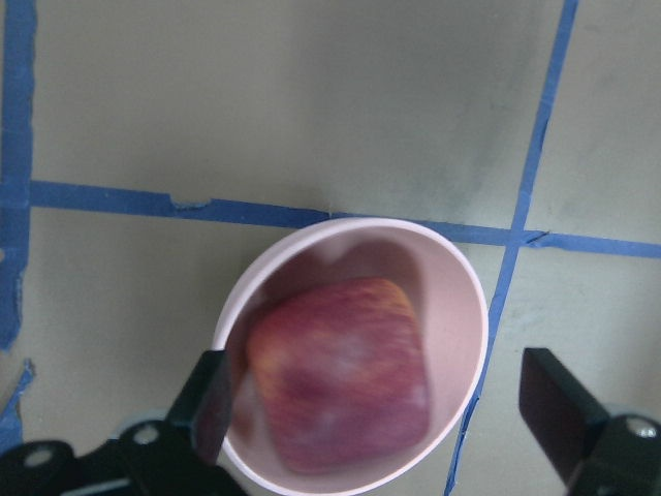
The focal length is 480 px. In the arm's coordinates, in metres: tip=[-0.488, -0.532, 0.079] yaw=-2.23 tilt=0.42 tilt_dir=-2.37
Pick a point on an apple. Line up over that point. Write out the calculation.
Apple: at (336, 361)
Where the gripper would land: (346, 336)
Error right in the image: about -0.005 m
Error up in the image: about -0.009 m
Image right, in the arm's axes = (cos(yaw), sin(yaw)) = (cos(-2.23), sin(-2.23)) = (-0.612, -0.790)
Image up, in the arm's axes = (-sin(yaw), cos(yaw)) = (0.790, -0.612)
Move = error right * image right + error up * image up = -0.005 * (-0.612, -0.790) + (-0.009) * (0.790, -0.612) = (-0.004, 0.009) m
New position = tip + move = (-0.488, -0.532) + (-0.004, 0.009) = (-0.492, -0.523) m
Length of the move = sqrt((-0.004)^2 + 0.009^2) = 0.010 m
Lined up already (within 0.02 m)? 0.010 < 0.02, so yes
